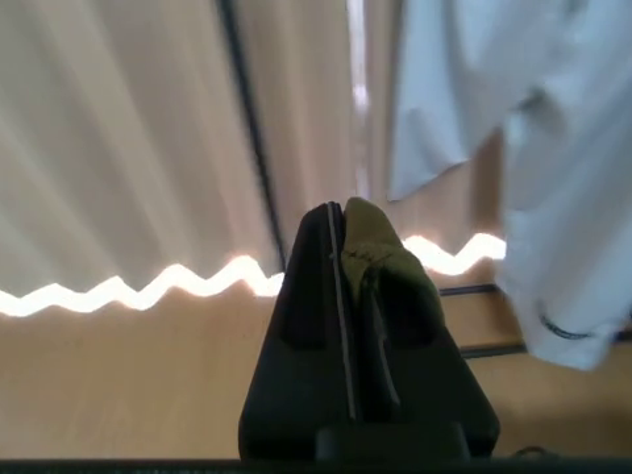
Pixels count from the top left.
Prompt: Range to pixel (162, 452)?
Response: Roughly 86.2 centimetres.

Prompt: Kindly provide the distance between pixel (162, 452) and pixel (117, 408).
Response: Roughly 15.6 centimetres.

Prompt: Does pixel (182, 82) appear closer to the camera than pixel (219, 199) in this picture? Yes or no?
Response: Yes.

Prompt: What's the depth to pixel (117, 408)?
Response: Roughly 93.6 centimetres.

